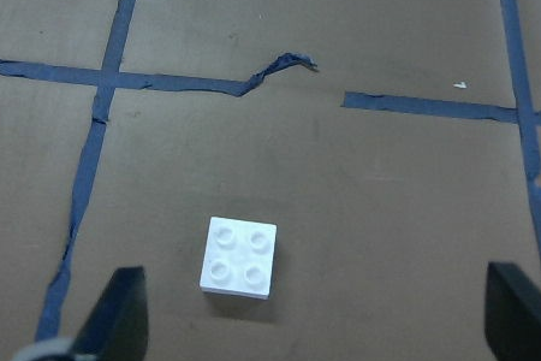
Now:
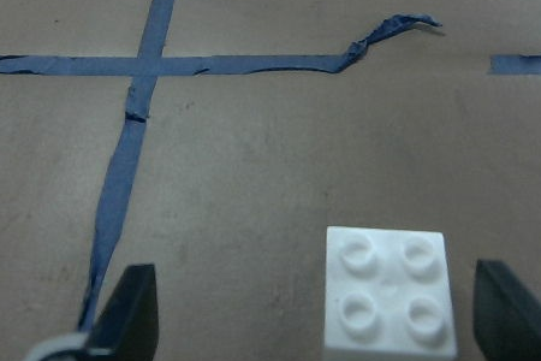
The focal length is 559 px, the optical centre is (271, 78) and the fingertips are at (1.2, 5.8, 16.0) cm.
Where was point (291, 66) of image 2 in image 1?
[209, 88]
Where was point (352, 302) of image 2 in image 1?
[217, 263]
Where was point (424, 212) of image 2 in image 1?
[278, 204]
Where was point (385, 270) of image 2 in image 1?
[239, 245]
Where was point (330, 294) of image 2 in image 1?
[207, 256]
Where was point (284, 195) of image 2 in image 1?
[193, 185]
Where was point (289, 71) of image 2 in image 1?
[207, 92]
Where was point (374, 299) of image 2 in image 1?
[229, 262]
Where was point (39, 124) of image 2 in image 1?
[32, 120]
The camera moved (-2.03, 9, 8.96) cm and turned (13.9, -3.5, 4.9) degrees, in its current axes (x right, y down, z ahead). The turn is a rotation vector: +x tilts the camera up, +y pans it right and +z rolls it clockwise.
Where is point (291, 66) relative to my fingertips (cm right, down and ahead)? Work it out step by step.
Match in image 1: (209, 88)
Lens distortion: small
Corrected for the turn = (209, 88) rotated by (-13.9, 3.5, -4.9) degrees = (249, 231)
Parallax in y = 231 - 66 = 165 px
Pixels from centre = 231 - 78 = 153 px
Depth = (focal length * move down - pixels from centre * move ahead) / parallax = (559 * 9 - 153 * 8.96) / 165 = (5031 - 1370.88) / 165 = 3660.12 / 165 = 22.2 cm
Right of the camera = (x - centre x) * depth / focal length = (291 - 271) * 22.2 / 559 = 0.8 cm
Down from the camera = (y - centre y) * depth / focal length = (66 - 78) * 22.2 / 559 = -0.5 cm
Offset = (right, down, depth) - fingertips = (0.8, -0.5, 22.2) - (1.2, 5.8, 16.0) = (-0.4, -6.3, 6.2) cm
If I closed now, would that point be between the fingertips? no
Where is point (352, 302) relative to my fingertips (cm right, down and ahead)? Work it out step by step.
Match in image 1: (217, 263)
Lens distortion: small
Corrected for the turn = (217, 263) rotated by (-13.9, 3.5, -4.9) degrees = (271, 432)
Parallax in y = 432 - 302 = 130 px
Pixels from centre = 432 - 78 = 354 px
Depth = (focal length * move down - pixels from centre * move ahead) / parallax = (559 * 9 - 354 * 8.96) / 130 = (5031 - 3171.84) / 130 = 1859.16 / 130 = 14.3 cm
Right of the camera = (x - centre x) * depth / focal length = (352 - 271) * 14.3 / 559 = 2.1 cm
Down from the camera = (y - centre y) * depth / focal length = (302 - 78) * 14.3 / 559 = 5.7 cm
Offset = (right, down, depth) - fingertips = (2.1, 5.7, 14.3) - (1.2, 5.8, 16.0) = (0.9, -0.1, -1.7) cm
If I closed now, would that point be between the fingertips? yes
